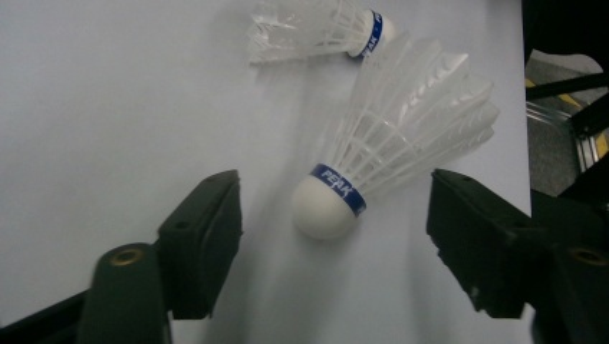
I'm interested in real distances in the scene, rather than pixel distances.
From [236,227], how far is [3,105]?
0.126 metres

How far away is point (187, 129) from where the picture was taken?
14.5 centimetres

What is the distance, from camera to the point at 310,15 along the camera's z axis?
0.146m

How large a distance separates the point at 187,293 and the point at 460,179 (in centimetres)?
7.9

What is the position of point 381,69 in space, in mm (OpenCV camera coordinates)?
(30, -40, 122)

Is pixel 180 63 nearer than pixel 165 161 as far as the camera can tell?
No

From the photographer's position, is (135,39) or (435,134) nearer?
(435,134)

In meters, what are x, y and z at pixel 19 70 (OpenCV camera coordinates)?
(-0.133, -0.047, 0.144)

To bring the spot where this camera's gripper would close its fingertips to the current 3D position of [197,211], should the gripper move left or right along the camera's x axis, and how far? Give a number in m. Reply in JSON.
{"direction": "left", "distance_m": 0.036}

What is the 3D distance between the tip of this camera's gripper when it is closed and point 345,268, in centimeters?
3.6

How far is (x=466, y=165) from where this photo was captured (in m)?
0.164

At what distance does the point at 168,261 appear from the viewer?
0.216 ft

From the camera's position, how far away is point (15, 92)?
13.8 cm

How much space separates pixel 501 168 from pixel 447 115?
78 millimetres

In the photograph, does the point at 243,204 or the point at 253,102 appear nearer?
the point at 243,204

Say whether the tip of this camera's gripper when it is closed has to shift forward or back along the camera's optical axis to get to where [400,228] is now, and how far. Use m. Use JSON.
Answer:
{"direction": "forward", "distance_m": 0.027}

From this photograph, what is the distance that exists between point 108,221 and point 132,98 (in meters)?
0.062

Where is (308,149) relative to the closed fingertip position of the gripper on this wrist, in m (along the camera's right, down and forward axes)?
(-0.008, -0.018, 0.038)

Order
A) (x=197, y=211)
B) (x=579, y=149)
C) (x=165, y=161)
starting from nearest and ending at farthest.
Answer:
(x=197, y=211)
(x=165, y=161)
(x=579, y=149)

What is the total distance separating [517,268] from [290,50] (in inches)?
5.42

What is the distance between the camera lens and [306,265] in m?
0.125

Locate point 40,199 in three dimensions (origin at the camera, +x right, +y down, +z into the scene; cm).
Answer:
(-10.1, 1.1, 11.9)

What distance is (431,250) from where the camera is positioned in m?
0.138

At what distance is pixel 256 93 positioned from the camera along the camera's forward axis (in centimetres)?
16.2

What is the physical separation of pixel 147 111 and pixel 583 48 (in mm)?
1612

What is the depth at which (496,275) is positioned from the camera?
0.069 meters

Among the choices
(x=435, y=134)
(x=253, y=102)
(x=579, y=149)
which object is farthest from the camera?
(x=579, y=149)
